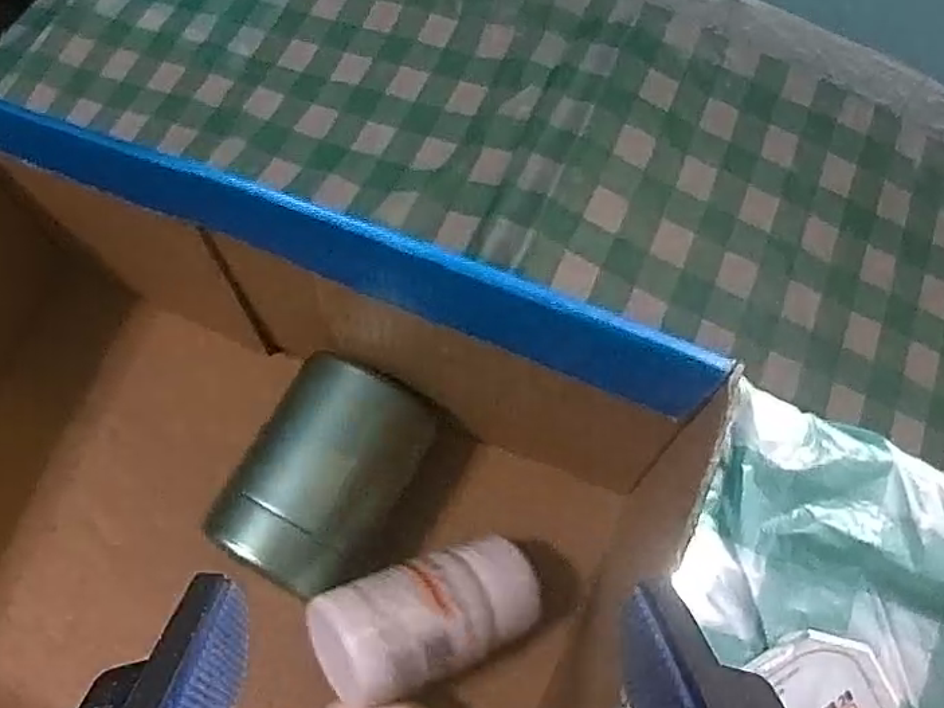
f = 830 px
How long is the white bottle near (394, 632) please? In centimeters, please. About 6.3cm
Measured side to side, is the white bottle near (394, 632) larger than 6cm? Reply YES or NO. NO
